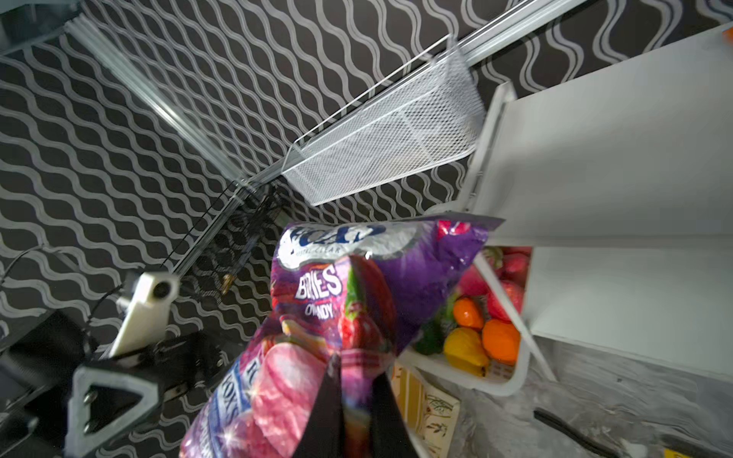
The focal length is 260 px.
camera depth of the spot at (432, 415) - 45.1 cm
the spot at (209, 418) distance from viewpoint - 10.7 cm
deeper object, the spot at (51, 318) vs the spot at (94, 363) - The spot at (51, 318)
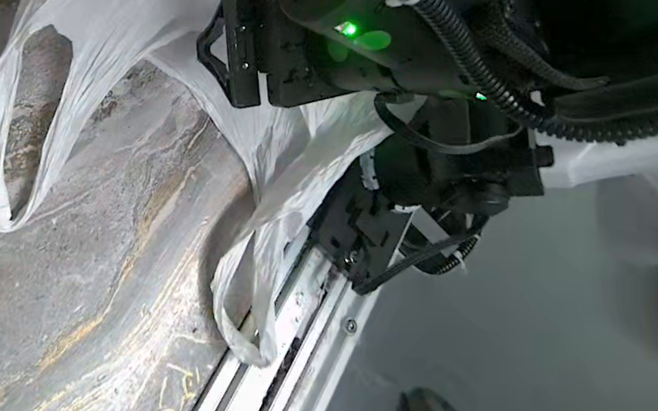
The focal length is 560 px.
camera depth of the spot at (326, 310) - 48.0 cm
the spot at (638, 312) distance from viewpoint - 72.1 cm
deeper object, the spot at (16, 55) vs the spot at (204, 78) - The spot at (204, 78)
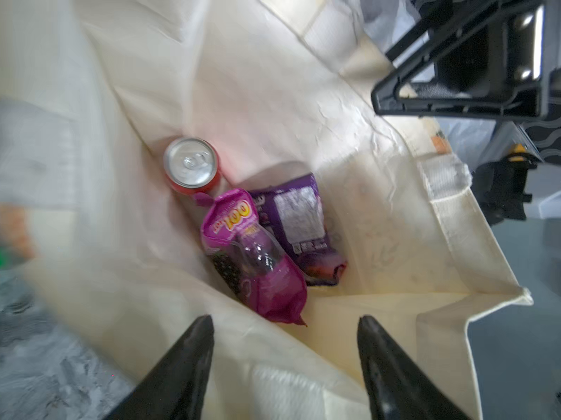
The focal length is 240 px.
camera depth of the spot at (410, 140) - 19.8 cm
the spot at (200, 370) distance from viewpoint - 8.6 cm
deeper object, the spot at (190, 100) vs the spot at (359, 63) - The spot at (190, 100)
